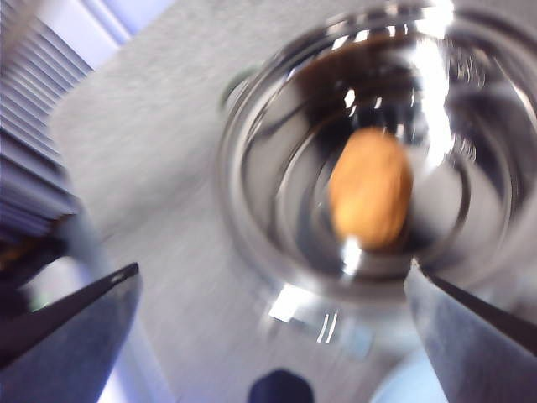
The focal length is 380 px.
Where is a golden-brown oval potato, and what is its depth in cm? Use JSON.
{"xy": [371, 187], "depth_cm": 27.4}
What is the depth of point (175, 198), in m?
0.472
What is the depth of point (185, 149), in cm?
50.4
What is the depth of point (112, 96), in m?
0.612
